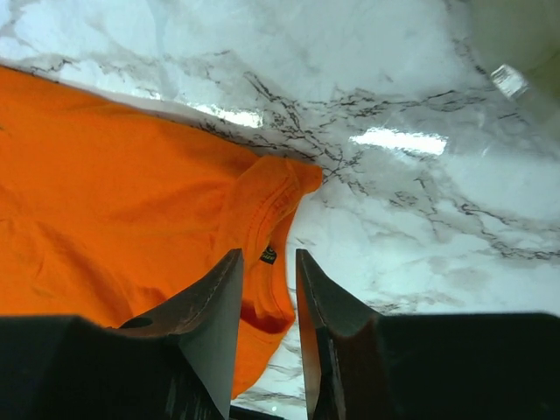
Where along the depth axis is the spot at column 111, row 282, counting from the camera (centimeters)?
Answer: The spot at column 111, row 282 appears at a camera distance of 29.5 cm.
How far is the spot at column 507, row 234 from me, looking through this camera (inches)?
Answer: The spot at column 507, row 234 has a depth from the camera of 8.2 in.
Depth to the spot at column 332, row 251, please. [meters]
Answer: The distance between the lens and the spot at column 332, row 251 is 0.240 m.
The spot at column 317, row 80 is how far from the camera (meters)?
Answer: The spot at column 317, row 80 lies at roughly 0.178 m from the camera.
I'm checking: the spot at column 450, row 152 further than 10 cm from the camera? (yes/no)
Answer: yes
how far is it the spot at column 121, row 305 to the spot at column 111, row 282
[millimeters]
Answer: In the real scene, the spot at column 121, row 305 and the spot at column 111, row 282 are separated by 27 mm, point to point.
